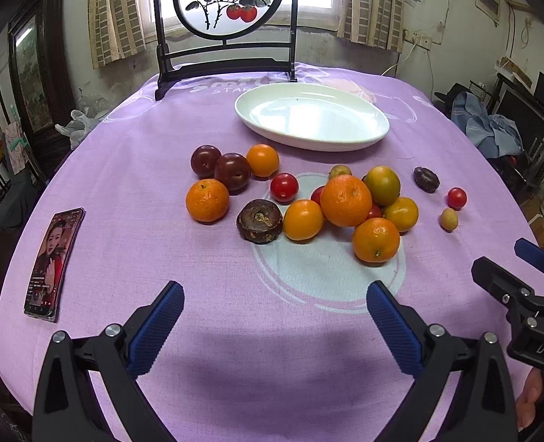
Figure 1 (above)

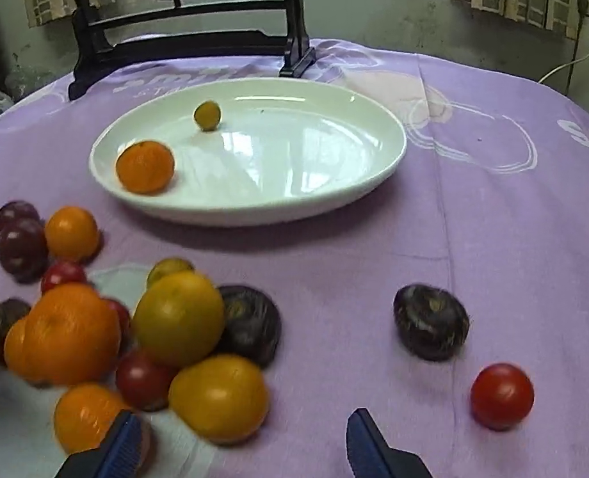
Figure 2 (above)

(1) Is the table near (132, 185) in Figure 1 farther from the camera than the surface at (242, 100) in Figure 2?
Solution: nope
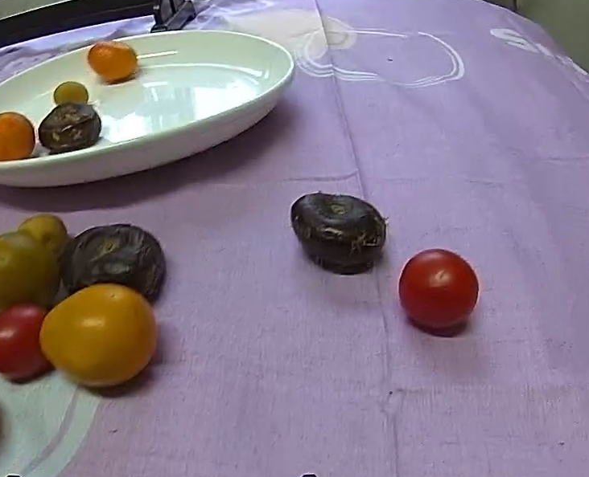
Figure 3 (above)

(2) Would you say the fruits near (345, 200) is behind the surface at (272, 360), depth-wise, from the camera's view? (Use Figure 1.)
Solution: yep
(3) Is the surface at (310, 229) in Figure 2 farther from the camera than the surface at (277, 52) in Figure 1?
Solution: nope
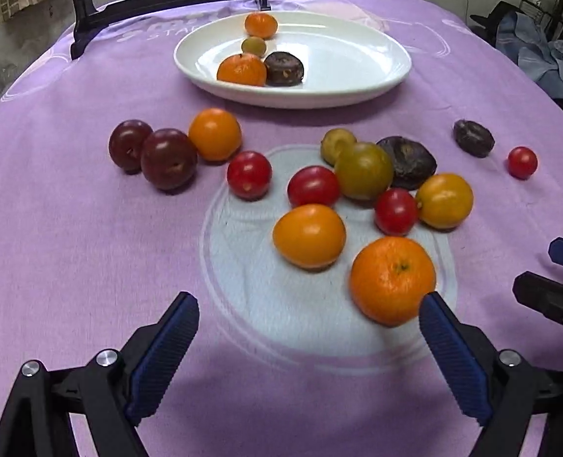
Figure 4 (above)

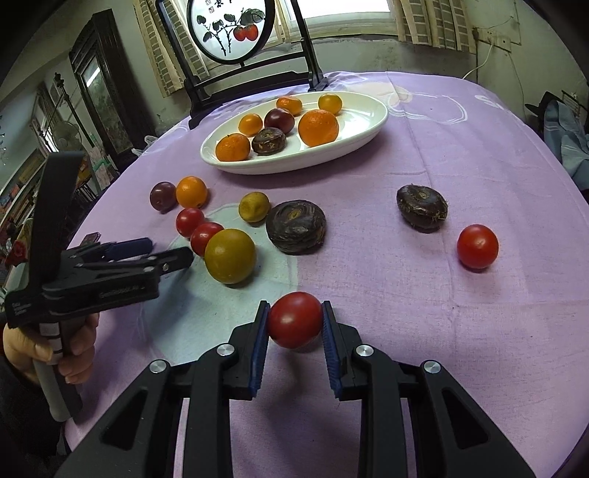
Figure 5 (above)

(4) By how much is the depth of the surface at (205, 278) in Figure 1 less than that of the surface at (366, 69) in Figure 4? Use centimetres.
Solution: 11.2cm
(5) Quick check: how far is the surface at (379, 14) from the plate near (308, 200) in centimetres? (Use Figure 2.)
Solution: 99.4cm
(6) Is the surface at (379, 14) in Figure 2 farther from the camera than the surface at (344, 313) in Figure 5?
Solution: yep
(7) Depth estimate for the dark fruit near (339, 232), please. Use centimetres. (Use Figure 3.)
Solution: 20.5cm
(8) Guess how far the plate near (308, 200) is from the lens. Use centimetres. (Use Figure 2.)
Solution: 22.1cm
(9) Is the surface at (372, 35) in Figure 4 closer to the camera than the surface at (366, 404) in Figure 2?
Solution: nope
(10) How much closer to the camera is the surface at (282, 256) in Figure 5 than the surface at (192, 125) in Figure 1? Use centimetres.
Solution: 17.3cm
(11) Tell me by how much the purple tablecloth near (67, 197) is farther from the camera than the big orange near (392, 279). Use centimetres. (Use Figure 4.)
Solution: 6.8cm
